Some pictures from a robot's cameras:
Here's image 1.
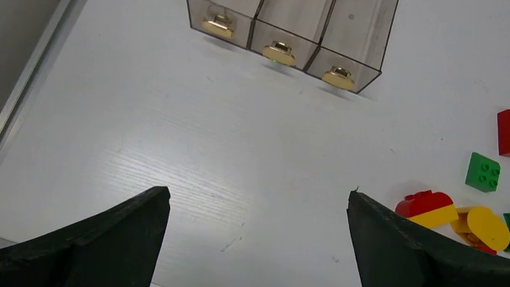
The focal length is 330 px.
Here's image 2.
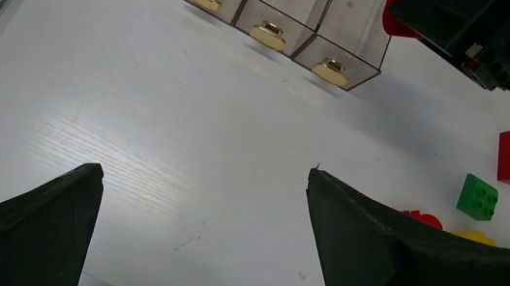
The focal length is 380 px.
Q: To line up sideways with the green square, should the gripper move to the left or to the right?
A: Right.
